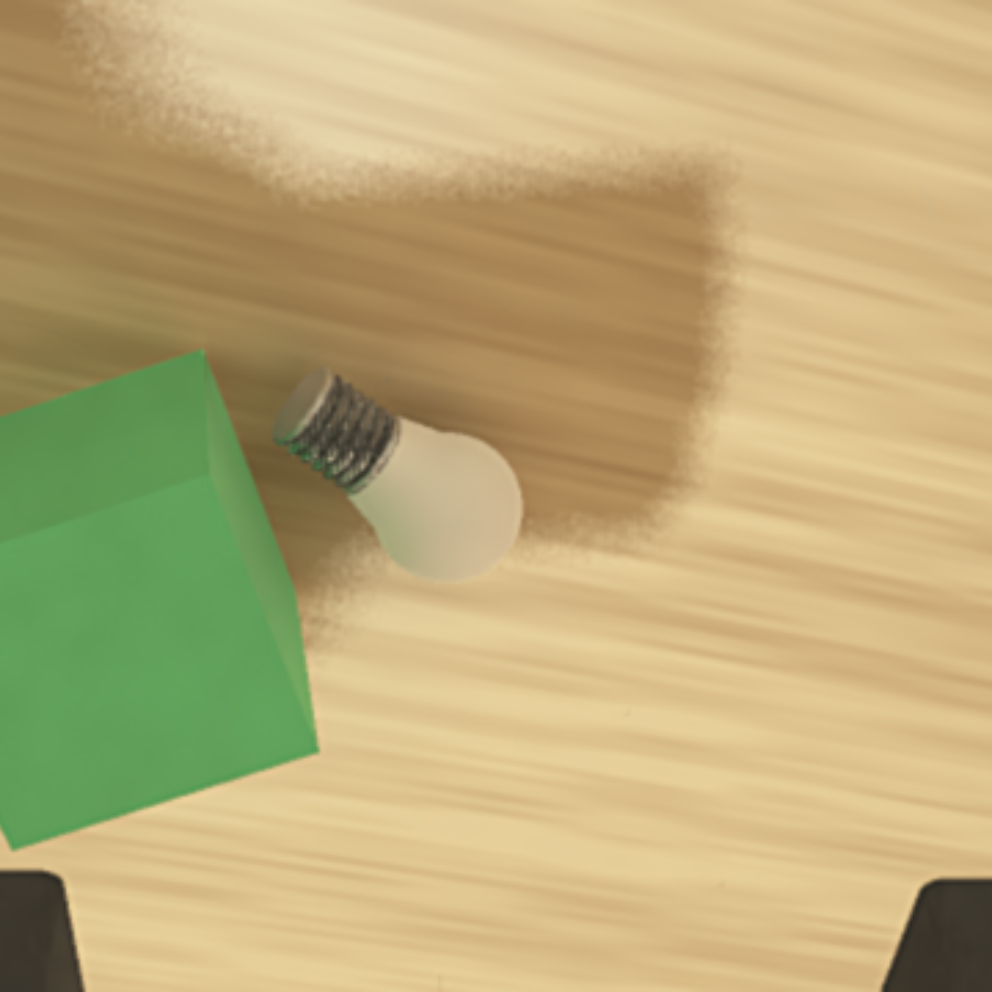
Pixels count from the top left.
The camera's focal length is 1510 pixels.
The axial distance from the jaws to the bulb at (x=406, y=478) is 0.102 meters.
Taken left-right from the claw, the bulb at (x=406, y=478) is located 0.003 meters to the left.
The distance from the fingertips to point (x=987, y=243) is 0.163 meters.
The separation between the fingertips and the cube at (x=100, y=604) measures 0.088 meters.
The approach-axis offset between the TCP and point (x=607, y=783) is 0.109 meters.
